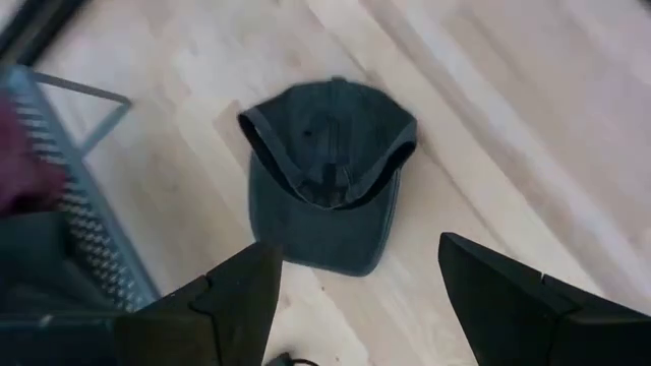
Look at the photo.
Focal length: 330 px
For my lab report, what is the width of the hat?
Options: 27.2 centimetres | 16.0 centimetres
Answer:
16.0 centimetres
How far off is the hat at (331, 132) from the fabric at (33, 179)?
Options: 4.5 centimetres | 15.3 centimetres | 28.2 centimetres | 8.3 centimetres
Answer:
28.2 centimetres
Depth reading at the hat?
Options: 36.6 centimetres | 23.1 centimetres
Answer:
36.6 centimetres
